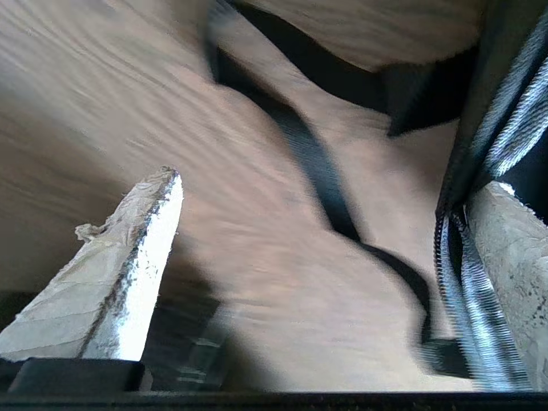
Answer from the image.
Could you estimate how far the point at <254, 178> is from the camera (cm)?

around 30.6 centimetres

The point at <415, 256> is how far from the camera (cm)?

around 29.5 centimetres

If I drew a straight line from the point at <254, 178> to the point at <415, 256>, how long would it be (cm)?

around 14.6 centimetres

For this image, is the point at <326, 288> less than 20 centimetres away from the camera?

no

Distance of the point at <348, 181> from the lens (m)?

around 0.279 metres

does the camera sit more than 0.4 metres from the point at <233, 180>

no

